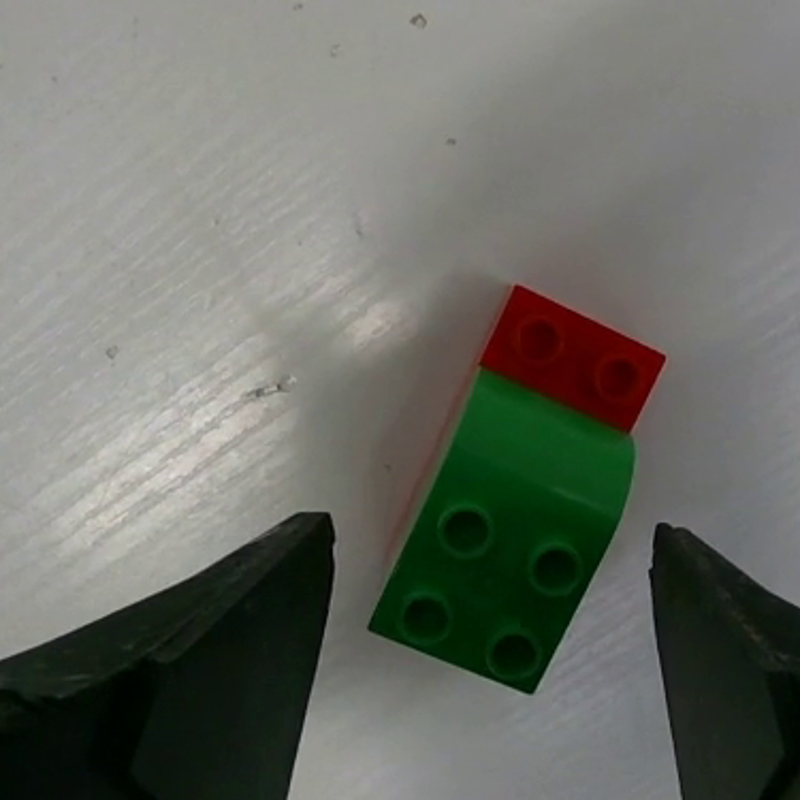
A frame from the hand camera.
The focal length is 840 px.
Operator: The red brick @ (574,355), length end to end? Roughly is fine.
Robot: 0.03 metres
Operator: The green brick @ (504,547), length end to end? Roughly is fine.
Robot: 0.05 metres
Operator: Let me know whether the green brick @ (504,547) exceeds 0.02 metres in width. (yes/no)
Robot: Yes
